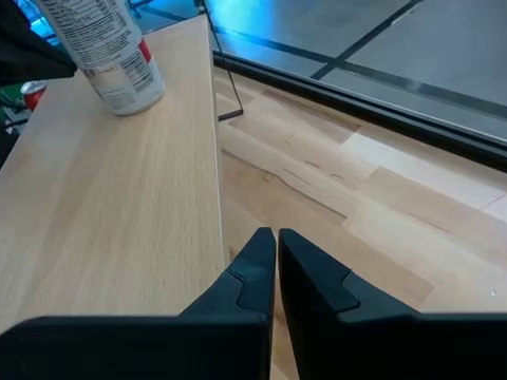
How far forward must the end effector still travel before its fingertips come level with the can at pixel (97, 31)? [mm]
168 mm

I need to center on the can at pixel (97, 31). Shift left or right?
left

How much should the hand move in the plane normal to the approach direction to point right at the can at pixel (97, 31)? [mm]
left: 118 mm, then up: 74 mm

